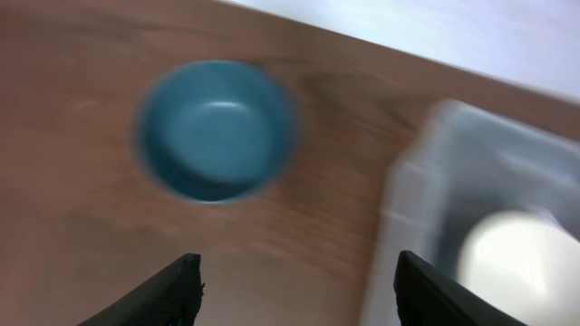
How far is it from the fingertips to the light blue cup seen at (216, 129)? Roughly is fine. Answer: Close to 12 inches.
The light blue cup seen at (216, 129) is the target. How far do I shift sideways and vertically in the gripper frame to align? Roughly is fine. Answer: The gripper should go 4 inches to the left and 2 inches down.
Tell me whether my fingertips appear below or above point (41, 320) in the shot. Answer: The fingertips appear above point (41, 320) in the shot.
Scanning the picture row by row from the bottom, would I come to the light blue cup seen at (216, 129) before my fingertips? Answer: No.
